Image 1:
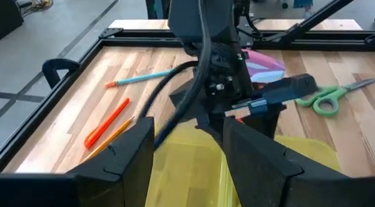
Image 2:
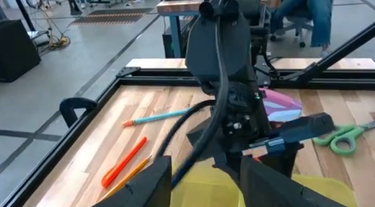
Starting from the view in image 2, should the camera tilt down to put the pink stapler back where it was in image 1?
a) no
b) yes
b
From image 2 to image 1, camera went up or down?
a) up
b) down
b
